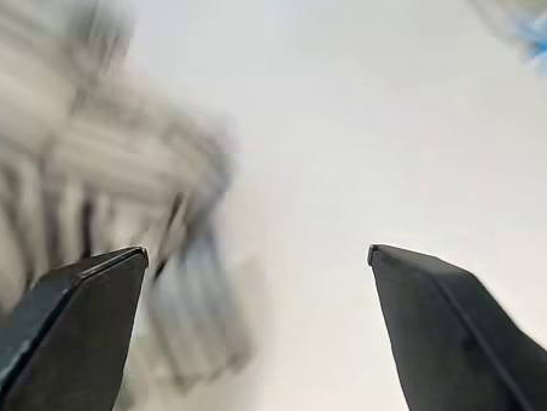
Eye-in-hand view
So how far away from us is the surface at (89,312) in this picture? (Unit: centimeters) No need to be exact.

Roughly 7 cm

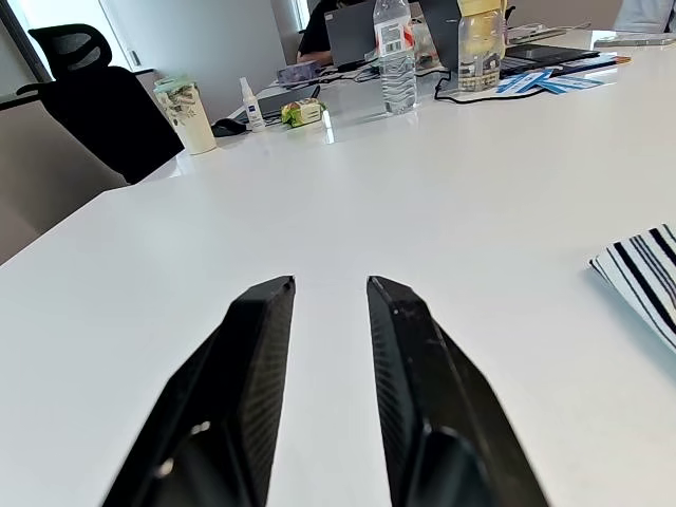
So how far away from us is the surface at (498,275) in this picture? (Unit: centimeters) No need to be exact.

Roughly 24 cm

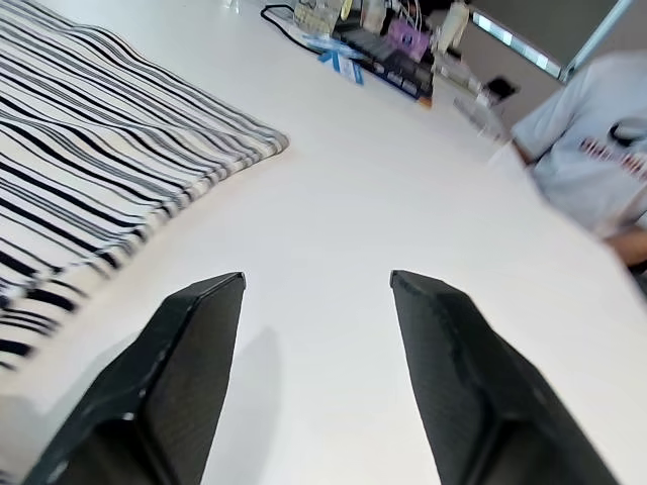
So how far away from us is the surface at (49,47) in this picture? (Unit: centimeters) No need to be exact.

Roughly 22 cm

